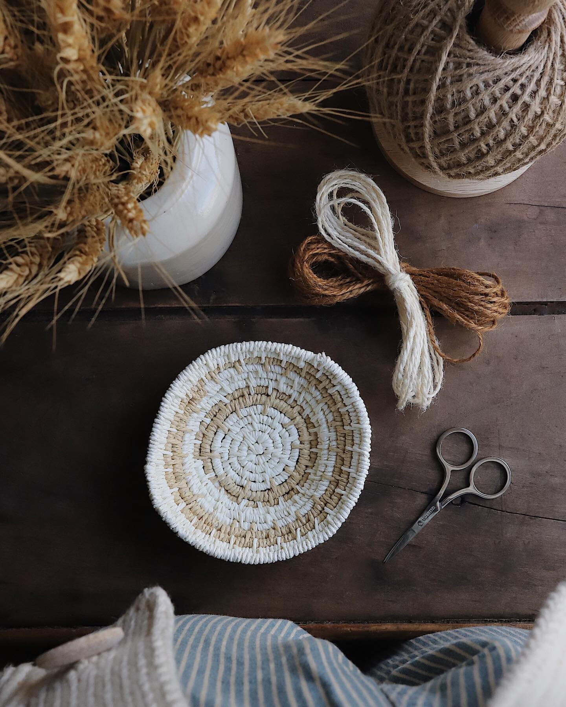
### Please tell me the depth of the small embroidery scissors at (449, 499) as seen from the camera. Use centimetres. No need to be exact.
53 cm

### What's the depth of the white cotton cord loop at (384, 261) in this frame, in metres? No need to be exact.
0.51 m

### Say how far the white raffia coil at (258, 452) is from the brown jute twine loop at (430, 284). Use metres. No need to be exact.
0.15 m

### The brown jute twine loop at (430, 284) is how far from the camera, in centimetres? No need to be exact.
53 cm

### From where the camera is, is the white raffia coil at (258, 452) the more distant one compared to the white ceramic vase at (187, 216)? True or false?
True

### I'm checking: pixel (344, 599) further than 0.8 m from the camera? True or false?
False

